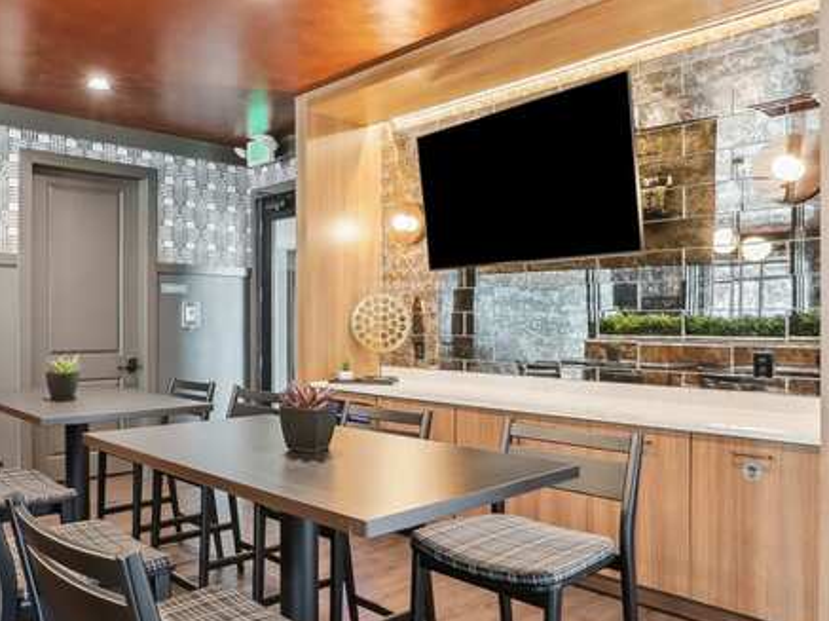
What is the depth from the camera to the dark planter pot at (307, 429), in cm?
200.8
